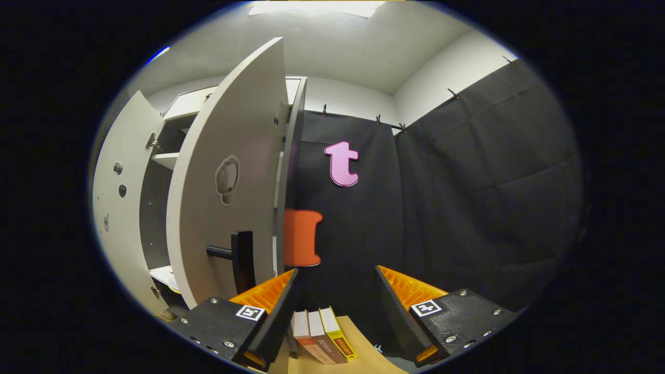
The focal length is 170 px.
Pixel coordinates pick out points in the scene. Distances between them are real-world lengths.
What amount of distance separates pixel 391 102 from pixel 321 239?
209.3 cm

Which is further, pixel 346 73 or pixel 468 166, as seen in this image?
pixel 346 73

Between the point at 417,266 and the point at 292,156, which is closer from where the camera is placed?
the point at 292,156

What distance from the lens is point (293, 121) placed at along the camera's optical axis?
1.288 feet

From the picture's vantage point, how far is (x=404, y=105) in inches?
62.44

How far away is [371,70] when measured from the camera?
1.497 m

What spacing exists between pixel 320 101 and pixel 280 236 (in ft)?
5.806

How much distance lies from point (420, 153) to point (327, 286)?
100.8cm

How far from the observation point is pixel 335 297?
714 mm

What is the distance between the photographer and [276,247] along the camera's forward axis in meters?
0.325

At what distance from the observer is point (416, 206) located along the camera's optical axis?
2.770ft

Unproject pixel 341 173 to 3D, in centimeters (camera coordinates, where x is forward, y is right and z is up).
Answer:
(89.8, 4.2, 10.6)

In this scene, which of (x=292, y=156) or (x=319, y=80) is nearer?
(x=292, y=156)

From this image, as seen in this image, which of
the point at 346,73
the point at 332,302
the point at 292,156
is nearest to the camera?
the point at 292,156

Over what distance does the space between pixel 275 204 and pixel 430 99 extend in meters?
1.701

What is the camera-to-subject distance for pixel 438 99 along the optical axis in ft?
3.481

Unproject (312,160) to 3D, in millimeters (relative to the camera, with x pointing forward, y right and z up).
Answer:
(883, -113, 186)

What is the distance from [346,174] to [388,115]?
1389 millimetres

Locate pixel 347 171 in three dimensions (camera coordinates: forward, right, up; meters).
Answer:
(0.909, 0.077, 0.124)

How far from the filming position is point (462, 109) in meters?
0.575

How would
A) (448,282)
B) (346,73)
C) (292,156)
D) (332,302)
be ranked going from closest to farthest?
(292,156) → (448,282) → (332,302) → (346,73)

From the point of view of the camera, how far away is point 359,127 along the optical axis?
1028 mm

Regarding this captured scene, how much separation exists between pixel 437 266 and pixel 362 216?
500 mm
